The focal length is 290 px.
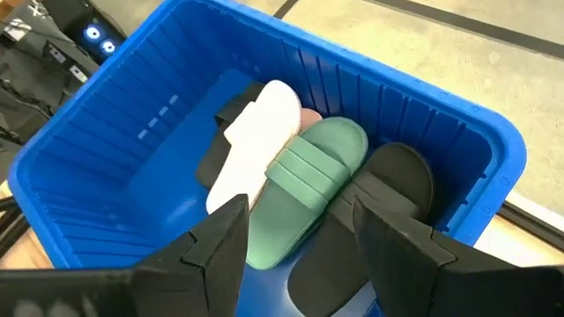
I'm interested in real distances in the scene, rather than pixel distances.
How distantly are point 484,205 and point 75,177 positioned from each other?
24.15 inches

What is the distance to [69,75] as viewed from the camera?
1.77 meters

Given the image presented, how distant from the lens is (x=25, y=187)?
42.6cm

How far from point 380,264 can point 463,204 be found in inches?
8.95

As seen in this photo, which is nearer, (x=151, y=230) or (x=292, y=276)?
(x=292, y=276)

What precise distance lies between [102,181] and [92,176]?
2.6cm

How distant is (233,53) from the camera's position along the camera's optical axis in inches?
23.02

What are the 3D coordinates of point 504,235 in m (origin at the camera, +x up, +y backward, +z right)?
(-0.110, -0.396, 0.312)

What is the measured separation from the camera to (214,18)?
0.50 metres

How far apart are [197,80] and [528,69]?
1534 mm

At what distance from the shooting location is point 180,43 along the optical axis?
0.54 m

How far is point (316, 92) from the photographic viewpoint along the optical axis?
465mm

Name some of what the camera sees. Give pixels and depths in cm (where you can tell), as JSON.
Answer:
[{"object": "pink slide", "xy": [256, 145], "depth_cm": 43.6}, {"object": "green slide", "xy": [304, 180], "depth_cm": 37.8}, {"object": "black slide", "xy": [379, 202]}]

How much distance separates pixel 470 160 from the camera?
0.31 metres

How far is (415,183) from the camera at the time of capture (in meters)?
0.35

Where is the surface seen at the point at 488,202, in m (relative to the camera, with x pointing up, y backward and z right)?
(-0.040, -0.252, 0.184)

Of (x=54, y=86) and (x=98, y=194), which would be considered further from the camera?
(x=54, y=86)

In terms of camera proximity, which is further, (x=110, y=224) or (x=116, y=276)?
(x=110, y=224)
